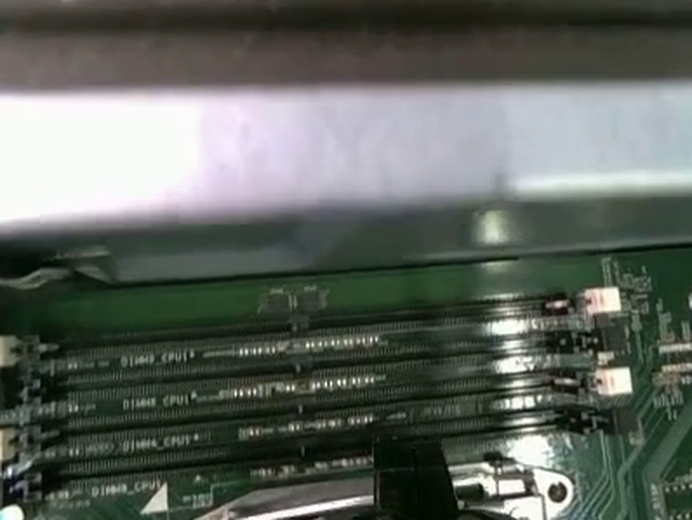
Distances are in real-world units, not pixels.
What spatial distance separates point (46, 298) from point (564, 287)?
0.137 m

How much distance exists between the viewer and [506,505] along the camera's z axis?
0.180 m

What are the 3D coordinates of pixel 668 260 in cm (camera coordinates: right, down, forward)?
(9.5, 0.0, 20.0)

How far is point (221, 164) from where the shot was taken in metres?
0.036

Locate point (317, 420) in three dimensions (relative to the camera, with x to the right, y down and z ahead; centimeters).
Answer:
(-0.7, 4.1, 18.0)

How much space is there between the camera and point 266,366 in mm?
180

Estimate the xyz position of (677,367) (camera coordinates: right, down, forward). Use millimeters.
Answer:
(95, 31, 197)

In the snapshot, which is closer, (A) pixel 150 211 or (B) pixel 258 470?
(A) pixel 150 211

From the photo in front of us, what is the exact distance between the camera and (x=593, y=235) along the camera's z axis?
0.588 feet

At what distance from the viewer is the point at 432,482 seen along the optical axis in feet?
0.435

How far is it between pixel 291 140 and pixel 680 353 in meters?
0.192

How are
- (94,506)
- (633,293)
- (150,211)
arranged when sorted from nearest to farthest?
(150,211)
(94,506)
(633,293)

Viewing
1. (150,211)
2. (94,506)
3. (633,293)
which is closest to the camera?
(150,211)

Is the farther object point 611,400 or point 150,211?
point 611,400

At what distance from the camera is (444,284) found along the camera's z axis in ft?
0.619

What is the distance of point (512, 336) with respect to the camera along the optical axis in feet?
0.618

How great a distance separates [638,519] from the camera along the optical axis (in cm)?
19.0

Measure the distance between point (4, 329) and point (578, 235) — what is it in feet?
0.480

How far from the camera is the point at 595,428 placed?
0.177m

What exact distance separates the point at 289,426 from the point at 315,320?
0.027 metres

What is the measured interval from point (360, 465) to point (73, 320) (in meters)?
0.081

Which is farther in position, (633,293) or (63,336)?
(633,293)
